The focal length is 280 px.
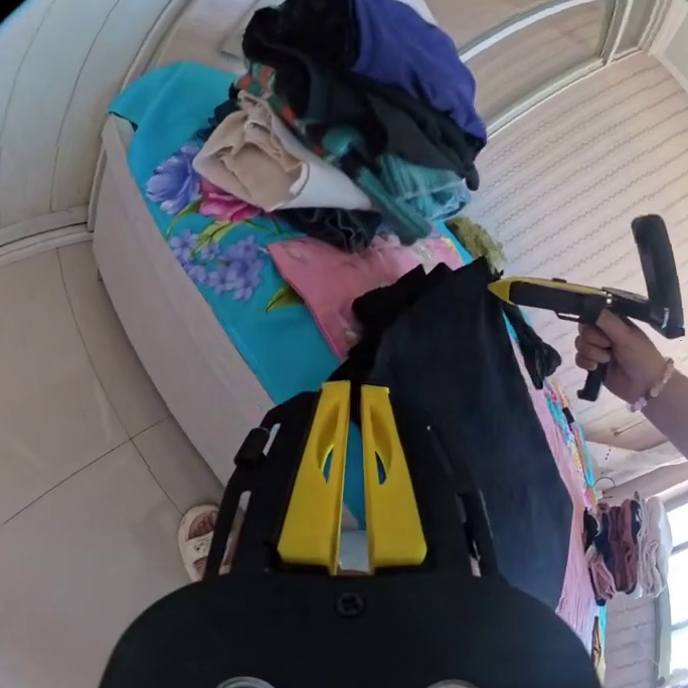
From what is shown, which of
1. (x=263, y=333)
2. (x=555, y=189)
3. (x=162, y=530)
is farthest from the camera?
(x=555, y=189)

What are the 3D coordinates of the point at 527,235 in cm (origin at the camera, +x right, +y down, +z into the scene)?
(133.3, -84.5, 177.0)

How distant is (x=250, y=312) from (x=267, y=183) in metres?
0.130

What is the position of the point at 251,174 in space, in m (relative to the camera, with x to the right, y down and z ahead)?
(-0.096, -0.177, 0.262)

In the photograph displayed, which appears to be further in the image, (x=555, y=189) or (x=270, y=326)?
(x=555, y=189)

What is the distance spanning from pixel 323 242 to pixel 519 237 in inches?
83.00

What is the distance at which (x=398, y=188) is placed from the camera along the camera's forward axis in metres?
0.281

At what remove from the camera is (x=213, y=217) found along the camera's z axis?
0.286 metres

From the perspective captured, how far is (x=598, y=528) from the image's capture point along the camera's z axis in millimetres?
628

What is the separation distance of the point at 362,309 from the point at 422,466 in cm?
22.8

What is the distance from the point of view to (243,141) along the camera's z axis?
0.828 feet

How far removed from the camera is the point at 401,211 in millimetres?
296

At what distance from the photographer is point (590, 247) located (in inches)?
60.14

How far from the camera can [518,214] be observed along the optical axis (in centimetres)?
176.2

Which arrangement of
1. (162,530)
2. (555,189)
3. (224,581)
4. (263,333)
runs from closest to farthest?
(224,581) < (263,333) < (162,530) < (555,189)

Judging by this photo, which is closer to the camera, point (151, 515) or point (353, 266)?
point (353, 266)

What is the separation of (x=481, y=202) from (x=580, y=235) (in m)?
0.787

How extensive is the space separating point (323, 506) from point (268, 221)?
1.010 feet

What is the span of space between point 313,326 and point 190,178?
249 millimetres

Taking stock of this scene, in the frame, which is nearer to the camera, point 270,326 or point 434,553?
point 434,553

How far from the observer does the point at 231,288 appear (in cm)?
27.2

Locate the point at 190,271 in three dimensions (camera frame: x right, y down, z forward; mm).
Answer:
(-162, -80, 274)

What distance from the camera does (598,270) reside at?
1.534 metres
